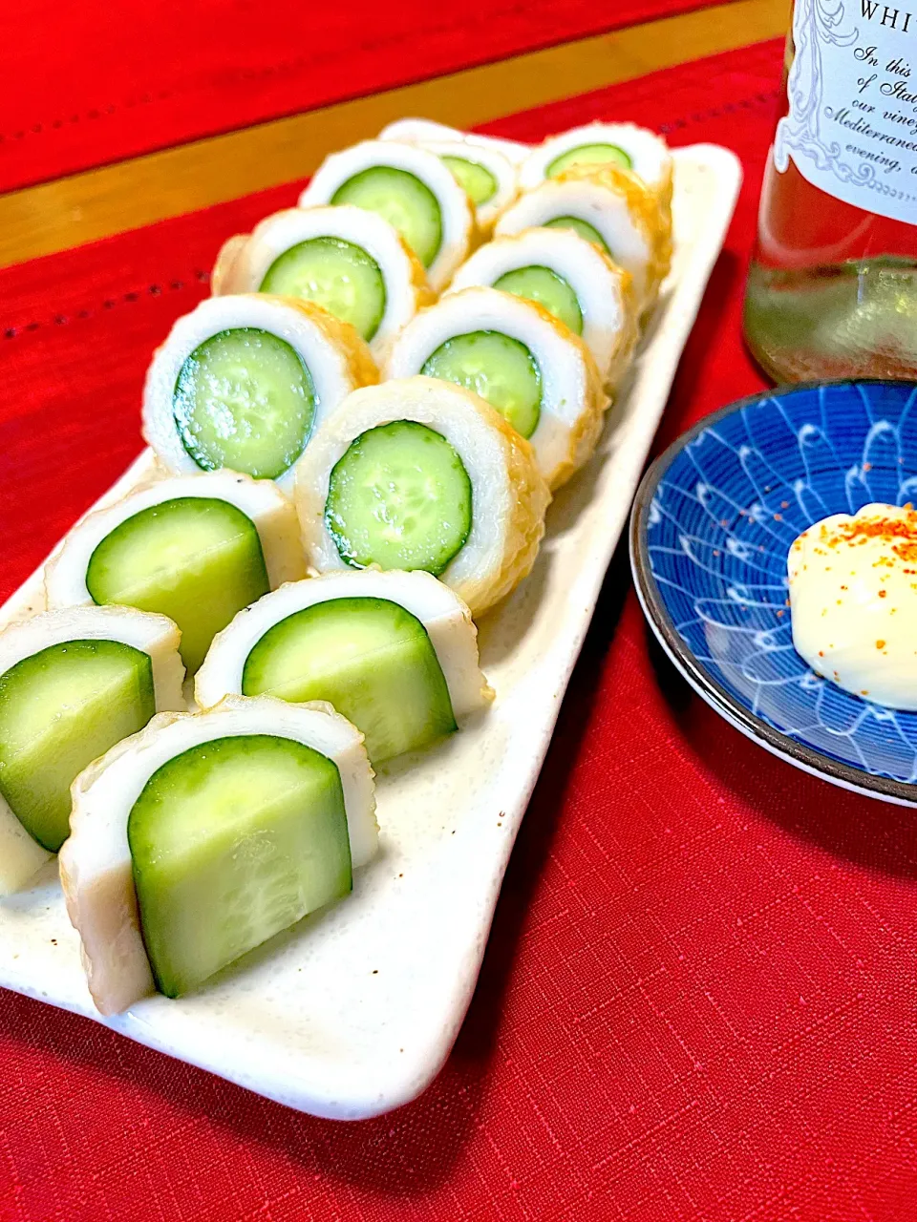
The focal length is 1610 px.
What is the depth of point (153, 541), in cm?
18.3
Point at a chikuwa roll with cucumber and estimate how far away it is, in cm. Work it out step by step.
Pixel: (212, 841)
Opposite edges: (82, 943), (353, 728)
Size in the image = sqrt((353 - 82)**2 + (943 - 728)**2) = 346 px
Physical size ~ 3.3 cm
Depth = focal length * physical size / size in the image = 1610 * 3.3 / 346 = 15.4 cm
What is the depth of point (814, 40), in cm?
19.0
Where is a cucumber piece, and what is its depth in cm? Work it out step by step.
Pixel: (235, 852)
Opposite edges: (152, 967), (310, 747)
Size in the image = sqrt((310 - 152)**2 + (967 - 747)**2) = 271 px
Physical size ~ 2.6 cm
Depth = focal length * physical size / size in the image = 1610 * 2.6 / 271 = 15.4 cm
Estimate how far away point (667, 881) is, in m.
0.173
